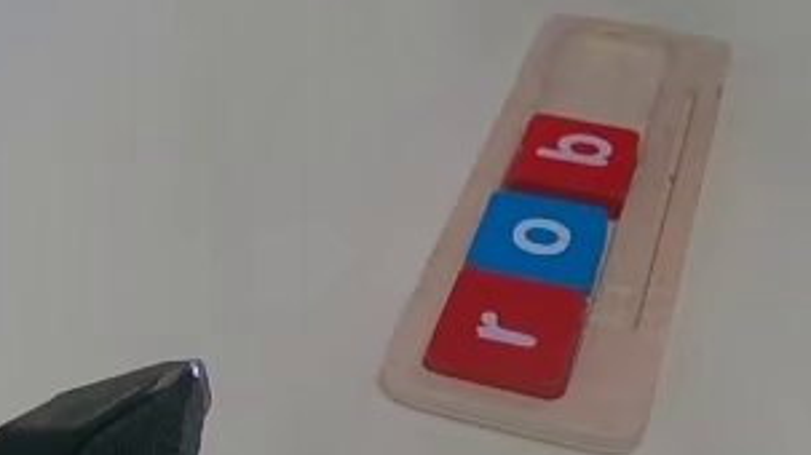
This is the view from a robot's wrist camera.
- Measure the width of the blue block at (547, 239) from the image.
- 1.1 inches
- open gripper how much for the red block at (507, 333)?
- 1.1 inches
